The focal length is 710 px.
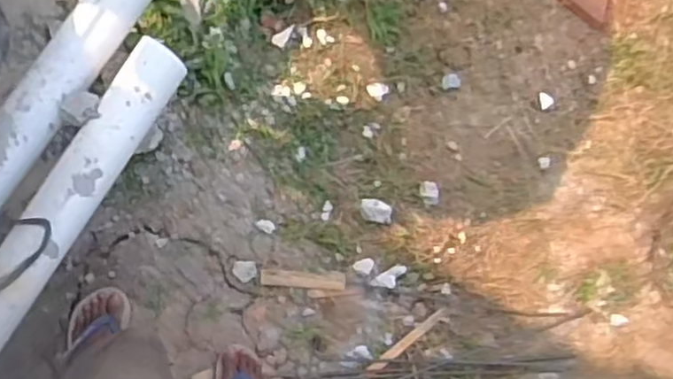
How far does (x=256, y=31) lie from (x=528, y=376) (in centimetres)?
90.3

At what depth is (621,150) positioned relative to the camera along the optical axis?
1.543 m

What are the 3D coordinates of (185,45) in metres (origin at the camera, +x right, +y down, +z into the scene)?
(-0.296, -0.276, 1.391)

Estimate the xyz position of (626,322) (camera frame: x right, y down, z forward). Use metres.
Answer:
(0.604, 0.283, 1.508)

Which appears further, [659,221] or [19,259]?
[659,221]

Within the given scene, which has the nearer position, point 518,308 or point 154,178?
point 154,178

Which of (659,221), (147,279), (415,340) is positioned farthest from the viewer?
(659,221)

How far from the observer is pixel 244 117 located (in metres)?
1.421

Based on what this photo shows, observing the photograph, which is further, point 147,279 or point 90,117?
point 147,279

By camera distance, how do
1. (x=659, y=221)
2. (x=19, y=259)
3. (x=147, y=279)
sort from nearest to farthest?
(x=19, y=259), (x=147, y=279), (x=659, y=221)

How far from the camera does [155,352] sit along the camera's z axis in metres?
0.811

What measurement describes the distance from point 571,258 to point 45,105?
106.2 cm

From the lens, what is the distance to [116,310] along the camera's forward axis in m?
1.263

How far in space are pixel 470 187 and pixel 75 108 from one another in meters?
0.804

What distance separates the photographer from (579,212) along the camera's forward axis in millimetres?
1524

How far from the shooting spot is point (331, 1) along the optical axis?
1.476 m

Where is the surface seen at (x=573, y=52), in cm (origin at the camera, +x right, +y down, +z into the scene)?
(49.2, -28.0, 156.6)

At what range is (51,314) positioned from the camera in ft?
4.169

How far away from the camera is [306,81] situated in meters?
1.462

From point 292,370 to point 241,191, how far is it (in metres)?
0.368

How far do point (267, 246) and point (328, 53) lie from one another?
41.0 centimetres

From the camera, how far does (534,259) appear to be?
59.11 inches

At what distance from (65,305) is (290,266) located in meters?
0.436
